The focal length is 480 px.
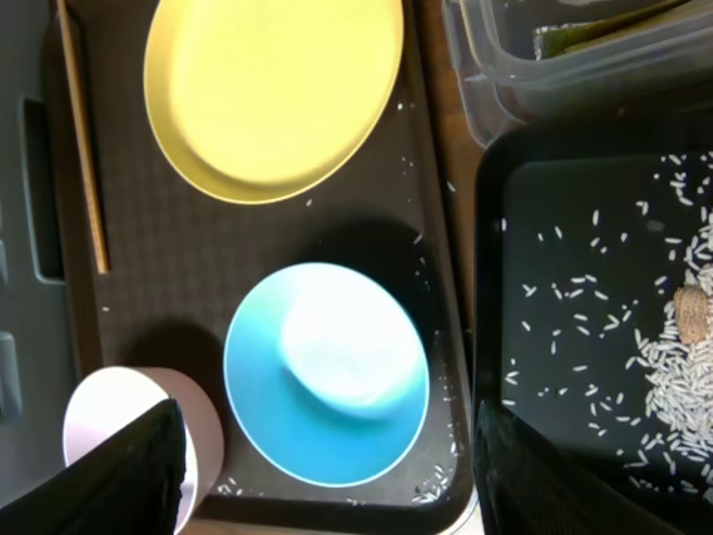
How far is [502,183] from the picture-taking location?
264mm

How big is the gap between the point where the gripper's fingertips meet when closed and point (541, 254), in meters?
0.199

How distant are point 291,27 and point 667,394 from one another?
0.294 metres

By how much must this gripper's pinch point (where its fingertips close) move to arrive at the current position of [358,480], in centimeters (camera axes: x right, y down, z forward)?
(0.8, 7.8, 16.0)

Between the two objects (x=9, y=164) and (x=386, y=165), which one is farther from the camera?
(x=9, y=164)

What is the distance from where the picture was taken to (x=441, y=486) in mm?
282

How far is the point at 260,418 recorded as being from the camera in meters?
0.279

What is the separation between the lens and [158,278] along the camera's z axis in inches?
13.74

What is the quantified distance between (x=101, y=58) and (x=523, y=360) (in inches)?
14.64

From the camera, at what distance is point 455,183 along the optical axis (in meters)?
0.274

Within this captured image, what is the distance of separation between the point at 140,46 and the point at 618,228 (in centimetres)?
34.2

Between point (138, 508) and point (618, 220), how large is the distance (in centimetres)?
24.8

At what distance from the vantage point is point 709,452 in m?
0.237

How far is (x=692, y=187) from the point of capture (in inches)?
9.29

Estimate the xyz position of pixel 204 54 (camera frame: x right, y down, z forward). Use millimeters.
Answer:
(-106, -148, 326)

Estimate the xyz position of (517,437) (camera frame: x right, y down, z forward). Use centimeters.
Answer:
(2.5, 2.6, 7.6)

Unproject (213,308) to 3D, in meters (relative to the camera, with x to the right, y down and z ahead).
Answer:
(-0.101, 0.029, 0.333)

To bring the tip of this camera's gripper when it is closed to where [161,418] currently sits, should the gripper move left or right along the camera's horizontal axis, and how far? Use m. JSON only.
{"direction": "left", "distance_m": 0.028}

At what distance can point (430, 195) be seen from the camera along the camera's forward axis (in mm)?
278

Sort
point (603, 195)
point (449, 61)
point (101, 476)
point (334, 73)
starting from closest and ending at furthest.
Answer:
point (101, 476) → point (603, 195) → point (449, 61) → point (334, 73)

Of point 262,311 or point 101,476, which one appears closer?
point 101,476

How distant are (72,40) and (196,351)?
0.264 metres

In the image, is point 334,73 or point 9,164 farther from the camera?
point 9,164

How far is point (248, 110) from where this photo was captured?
0.316 meters

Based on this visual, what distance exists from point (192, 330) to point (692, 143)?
1.025ft

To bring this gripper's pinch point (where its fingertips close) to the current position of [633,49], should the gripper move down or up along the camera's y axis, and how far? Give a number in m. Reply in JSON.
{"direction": "up", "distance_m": 0.105}

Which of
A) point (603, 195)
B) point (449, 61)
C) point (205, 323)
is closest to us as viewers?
point (603, 195)
